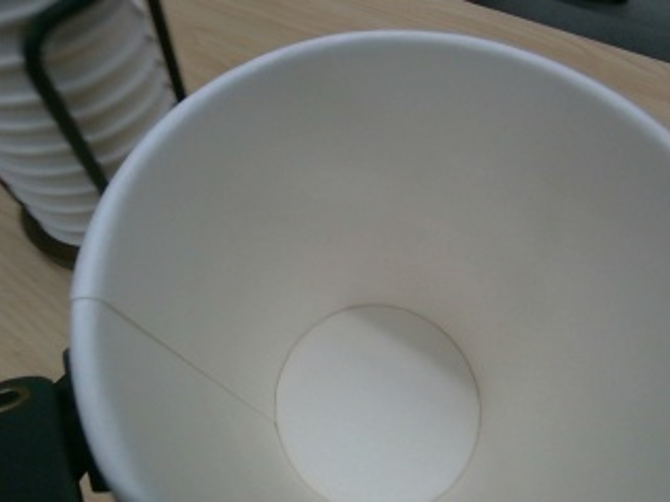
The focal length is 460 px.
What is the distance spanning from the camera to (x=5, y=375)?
8.40 inches

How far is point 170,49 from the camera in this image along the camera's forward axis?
0.208 meters

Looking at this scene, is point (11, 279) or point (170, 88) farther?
point (11, 279)

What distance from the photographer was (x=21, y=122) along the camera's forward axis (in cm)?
17.1

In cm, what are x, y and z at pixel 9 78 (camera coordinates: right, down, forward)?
(-10.8, -5.8, 15.7)

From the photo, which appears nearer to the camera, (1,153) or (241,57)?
(1,153)

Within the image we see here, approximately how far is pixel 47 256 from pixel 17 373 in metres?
0.065

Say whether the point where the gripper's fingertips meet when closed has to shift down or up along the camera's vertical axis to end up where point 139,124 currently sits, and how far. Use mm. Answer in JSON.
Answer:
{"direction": "up", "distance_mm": 60}

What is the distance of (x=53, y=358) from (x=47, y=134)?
105 mm

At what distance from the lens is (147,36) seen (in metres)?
0.189

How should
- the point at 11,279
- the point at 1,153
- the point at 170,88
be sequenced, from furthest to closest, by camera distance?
the point at 11,279 → the point at 170,88 → the point at 1,153

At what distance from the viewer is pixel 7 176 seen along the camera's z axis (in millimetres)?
201

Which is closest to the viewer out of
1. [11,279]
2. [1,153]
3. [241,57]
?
[1,153]

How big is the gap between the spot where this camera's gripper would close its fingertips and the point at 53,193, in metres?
0.164

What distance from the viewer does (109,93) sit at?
179 mm

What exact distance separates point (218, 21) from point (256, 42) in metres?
0.048

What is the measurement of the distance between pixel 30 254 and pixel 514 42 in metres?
0.378

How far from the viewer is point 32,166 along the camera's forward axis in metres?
0.188

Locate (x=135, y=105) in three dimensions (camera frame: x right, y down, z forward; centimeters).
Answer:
(-8.2, -6.0, 19.2)

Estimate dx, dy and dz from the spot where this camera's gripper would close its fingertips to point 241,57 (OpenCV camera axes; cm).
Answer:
(-8.7, -15.8, 24.8)

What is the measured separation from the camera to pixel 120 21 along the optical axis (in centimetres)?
16.9

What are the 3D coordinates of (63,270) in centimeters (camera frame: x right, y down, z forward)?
(-14.3, 1.1, 24.7)

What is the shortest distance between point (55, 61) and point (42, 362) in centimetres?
13.6

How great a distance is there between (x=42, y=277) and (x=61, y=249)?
1.9 centimetres

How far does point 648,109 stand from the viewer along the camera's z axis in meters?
0.317
